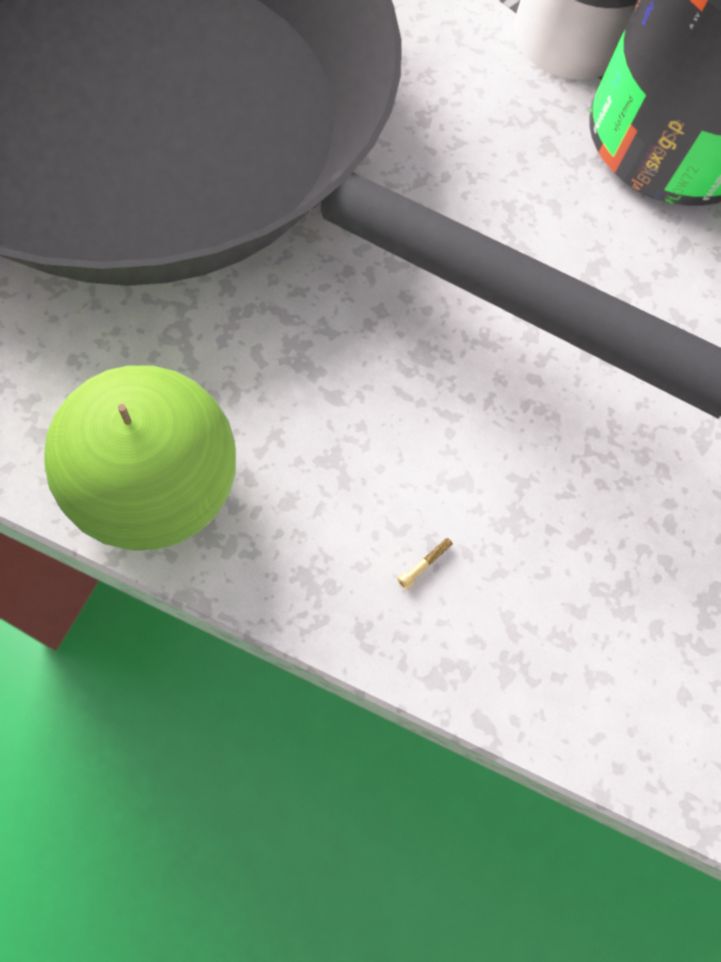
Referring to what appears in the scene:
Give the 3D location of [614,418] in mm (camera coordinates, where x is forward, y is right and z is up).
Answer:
(337, 108, 27)

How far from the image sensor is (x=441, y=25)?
41.2cm

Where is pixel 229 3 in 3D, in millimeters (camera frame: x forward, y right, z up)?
(399, -66, 241)

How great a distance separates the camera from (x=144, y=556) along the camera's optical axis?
0.974 feet

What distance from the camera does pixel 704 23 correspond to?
0.301m

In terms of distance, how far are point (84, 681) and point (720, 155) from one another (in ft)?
3.332

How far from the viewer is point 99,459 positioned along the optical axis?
0.815ft

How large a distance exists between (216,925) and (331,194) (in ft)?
3.222

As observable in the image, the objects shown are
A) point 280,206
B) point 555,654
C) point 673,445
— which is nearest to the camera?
point 555,654

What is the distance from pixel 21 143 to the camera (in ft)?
1.167

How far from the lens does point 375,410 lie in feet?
1.076

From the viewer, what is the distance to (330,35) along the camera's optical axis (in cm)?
38.1

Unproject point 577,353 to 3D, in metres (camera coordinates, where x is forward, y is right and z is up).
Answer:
(0.347, 0.095, 0.056)

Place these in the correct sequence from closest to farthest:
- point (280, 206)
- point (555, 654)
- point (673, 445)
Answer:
1. point (555, 654)
2. point (673, 445)
3. point (280, 206)

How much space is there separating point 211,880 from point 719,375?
0.989 metres

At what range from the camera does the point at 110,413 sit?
252 millimetres

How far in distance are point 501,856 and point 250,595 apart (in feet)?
3.038

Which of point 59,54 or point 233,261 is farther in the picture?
point 59,54

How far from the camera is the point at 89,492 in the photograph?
25.1cm

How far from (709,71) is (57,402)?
0.290 meters

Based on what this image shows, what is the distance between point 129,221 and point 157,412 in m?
0.134

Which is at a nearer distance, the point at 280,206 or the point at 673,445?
the point at 673,445
